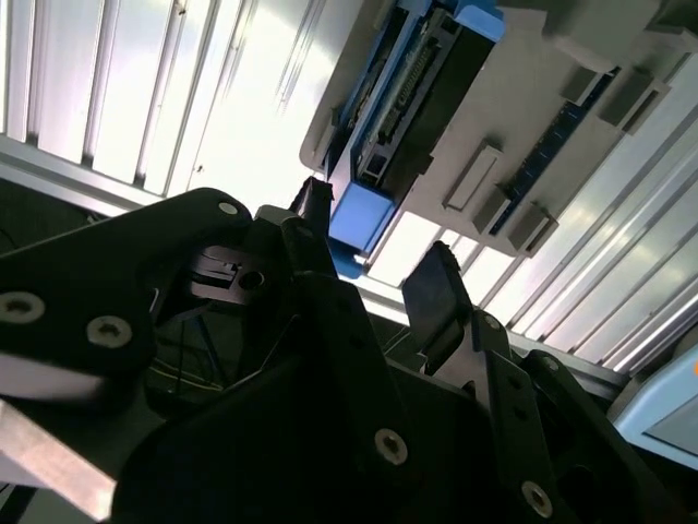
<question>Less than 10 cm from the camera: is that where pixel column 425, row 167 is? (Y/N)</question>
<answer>N</answer>
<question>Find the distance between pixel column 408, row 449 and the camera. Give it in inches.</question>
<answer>Approx. 2.6 in</answer>
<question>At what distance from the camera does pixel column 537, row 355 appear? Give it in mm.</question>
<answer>Approx. 120 mm</answer>
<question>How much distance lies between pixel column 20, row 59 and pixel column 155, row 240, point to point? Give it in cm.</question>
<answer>Approx. 30.6 cm</answer>
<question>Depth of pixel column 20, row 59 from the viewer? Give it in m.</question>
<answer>Approx. 0.292 m</answer>
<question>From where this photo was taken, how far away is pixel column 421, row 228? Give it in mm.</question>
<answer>Approx. 365 mm</answer>
